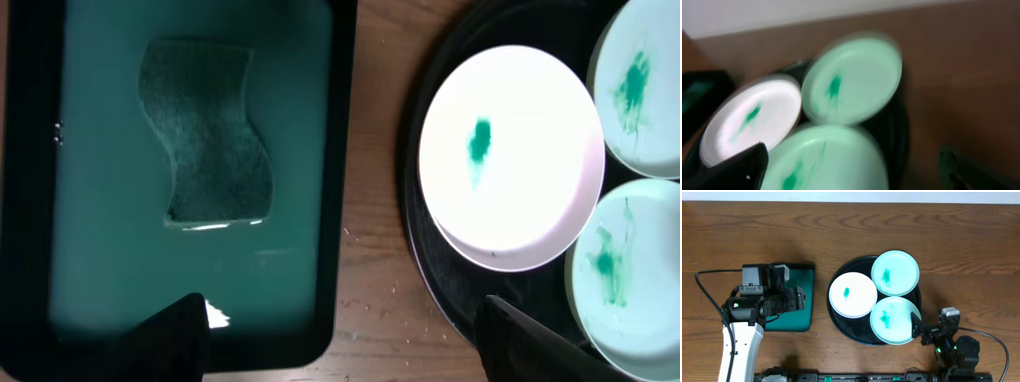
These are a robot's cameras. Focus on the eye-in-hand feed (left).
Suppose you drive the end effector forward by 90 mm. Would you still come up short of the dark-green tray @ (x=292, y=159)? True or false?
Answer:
true
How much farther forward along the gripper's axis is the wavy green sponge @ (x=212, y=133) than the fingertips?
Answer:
0.157 m
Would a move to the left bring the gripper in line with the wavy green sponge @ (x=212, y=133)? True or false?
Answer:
true
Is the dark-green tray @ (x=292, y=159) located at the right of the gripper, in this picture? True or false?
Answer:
false
